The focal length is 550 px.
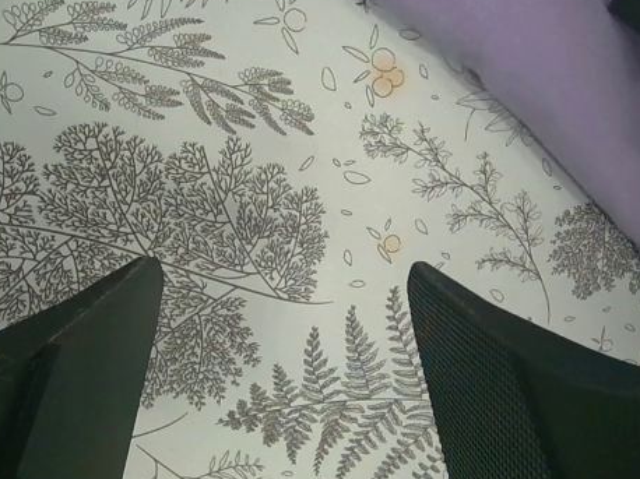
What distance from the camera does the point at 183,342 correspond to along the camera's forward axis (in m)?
0.207

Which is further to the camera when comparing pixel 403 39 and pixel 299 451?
pixel 299 451

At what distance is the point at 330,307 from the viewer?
8.79 inches

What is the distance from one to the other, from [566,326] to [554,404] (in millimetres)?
213

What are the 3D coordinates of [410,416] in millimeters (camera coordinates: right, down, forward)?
(40, 78, 250)

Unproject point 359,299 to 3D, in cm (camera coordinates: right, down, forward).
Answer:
(1.6, 2.4, 22.6)

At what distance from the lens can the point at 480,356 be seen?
0.317 feet

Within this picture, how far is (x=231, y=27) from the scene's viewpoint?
18.3 cm

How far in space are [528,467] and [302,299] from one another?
0.144 m

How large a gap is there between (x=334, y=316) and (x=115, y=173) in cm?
10.2

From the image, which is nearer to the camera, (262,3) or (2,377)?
(2,377)

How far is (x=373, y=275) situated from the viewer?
0.740ft

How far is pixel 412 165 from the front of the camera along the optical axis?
21.8 cm

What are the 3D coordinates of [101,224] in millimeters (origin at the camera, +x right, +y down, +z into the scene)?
(-76, -5, 186)

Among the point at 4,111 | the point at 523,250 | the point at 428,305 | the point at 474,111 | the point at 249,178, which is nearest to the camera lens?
the point at 428,305

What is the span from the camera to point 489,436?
0.306ft

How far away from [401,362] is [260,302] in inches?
2.77

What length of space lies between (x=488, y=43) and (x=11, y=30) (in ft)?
0.539

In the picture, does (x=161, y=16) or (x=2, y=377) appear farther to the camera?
(x=161, y=16)

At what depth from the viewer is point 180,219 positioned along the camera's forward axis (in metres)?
0.195

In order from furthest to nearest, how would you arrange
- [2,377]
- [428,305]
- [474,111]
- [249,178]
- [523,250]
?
[523,250]
[474,111]
[249,178]
[428,305]
[2,377]

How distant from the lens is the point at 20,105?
0.552 ft

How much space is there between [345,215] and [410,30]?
74mm
